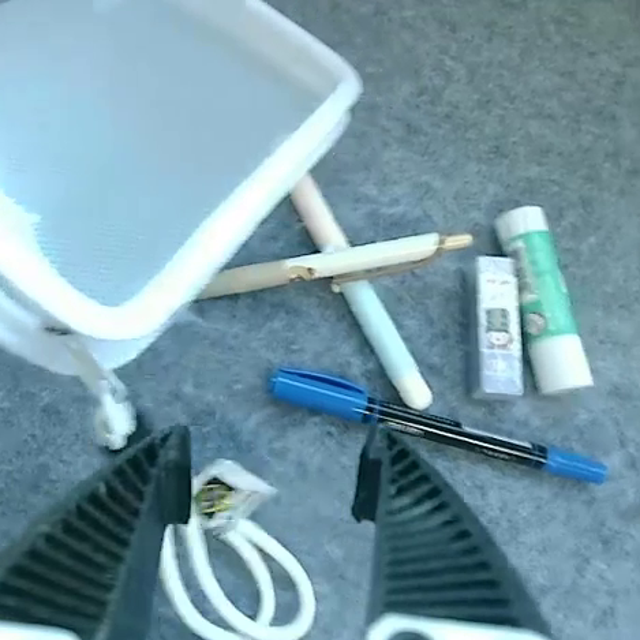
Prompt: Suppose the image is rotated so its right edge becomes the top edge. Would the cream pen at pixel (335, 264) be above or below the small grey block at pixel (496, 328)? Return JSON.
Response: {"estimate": "below"}

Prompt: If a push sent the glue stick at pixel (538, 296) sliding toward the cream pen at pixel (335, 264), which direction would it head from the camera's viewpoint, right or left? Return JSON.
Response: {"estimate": "left"}

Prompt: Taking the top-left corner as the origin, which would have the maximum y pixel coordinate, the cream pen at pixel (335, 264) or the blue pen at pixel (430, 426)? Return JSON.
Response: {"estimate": "the blue pen"}

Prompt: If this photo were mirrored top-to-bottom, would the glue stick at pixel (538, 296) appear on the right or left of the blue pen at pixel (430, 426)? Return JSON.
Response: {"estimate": "right"}

